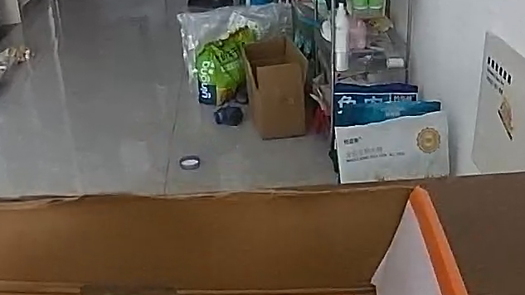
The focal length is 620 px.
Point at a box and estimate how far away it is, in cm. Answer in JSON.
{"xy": [274, 66], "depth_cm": 207.0}
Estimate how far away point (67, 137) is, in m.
2.34
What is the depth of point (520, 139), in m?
1.17
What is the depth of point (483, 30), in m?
1.33
